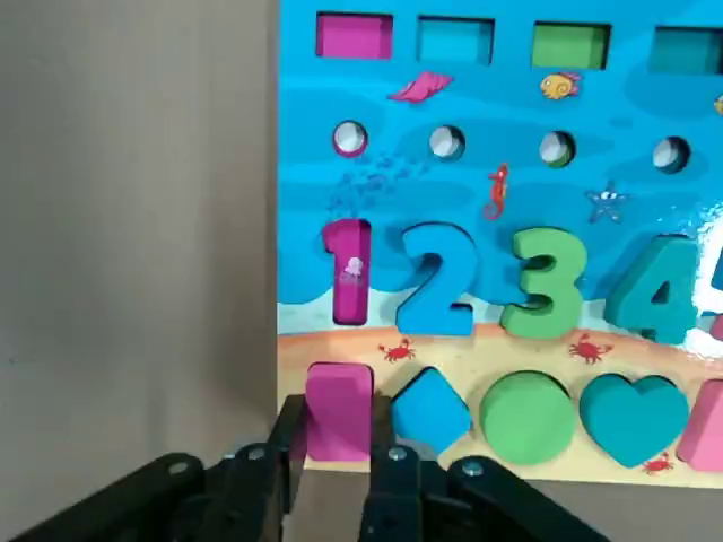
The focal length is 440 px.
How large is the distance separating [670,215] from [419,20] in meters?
0.116

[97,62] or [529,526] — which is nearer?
[529,526]

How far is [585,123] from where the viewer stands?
15.6 centimetres

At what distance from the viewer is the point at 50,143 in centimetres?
16.2

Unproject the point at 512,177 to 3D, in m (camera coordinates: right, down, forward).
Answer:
(0.054, -0.036, 0.160)

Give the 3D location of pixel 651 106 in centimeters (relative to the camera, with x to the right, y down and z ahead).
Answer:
(10.3, -6.1, 15.5)

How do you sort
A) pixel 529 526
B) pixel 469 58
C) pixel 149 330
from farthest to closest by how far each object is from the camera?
pixel 149 330 > pixel 469 58 > pixel 529 526

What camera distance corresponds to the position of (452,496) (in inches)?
3.96

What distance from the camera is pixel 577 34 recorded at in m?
0.153

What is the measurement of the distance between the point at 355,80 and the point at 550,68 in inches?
2.71

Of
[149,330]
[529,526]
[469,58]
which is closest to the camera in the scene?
[529,526]

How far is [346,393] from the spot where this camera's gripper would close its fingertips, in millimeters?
12

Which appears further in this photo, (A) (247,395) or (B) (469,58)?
(A) (247,395)

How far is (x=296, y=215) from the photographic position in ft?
0.534

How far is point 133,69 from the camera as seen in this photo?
15.8 centimetres

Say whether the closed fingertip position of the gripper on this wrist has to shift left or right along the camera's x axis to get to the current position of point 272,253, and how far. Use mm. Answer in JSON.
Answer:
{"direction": "left", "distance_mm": 27}

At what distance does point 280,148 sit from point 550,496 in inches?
7.11

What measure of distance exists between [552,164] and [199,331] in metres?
0.150

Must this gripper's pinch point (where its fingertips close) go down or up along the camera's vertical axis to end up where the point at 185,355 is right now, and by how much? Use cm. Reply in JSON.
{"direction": "up", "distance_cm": 1.9}

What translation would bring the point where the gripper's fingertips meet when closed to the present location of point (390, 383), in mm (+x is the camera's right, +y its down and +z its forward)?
(19, -9, 17)

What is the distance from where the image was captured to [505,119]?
0.156 m

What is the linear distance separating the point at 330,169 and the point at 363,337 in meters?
0.064

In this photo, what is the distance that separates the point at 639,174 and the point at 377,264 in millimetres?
101

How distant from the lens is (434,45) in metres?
0.154

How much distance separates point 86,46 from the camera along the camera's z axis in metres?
0.156

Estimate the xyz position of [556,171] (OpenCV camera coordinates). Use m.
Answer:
(0.070, -0.039, 0.159)

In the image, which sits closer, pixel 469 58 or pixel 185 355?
pixel 469 58
